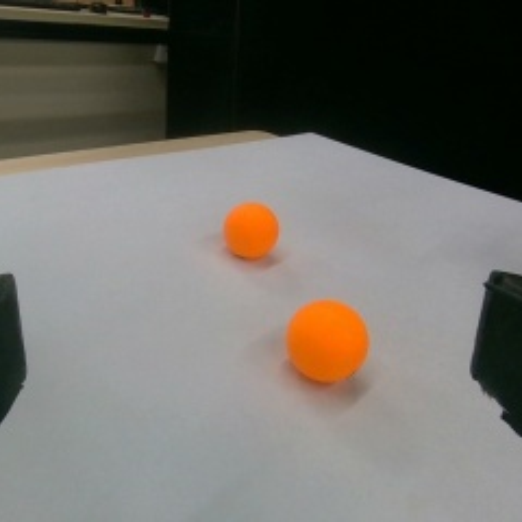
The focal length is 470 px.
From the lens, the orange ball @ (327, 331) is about 21.9 centimeters away.
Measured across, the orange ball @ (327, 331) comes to 3.8 centimeters.
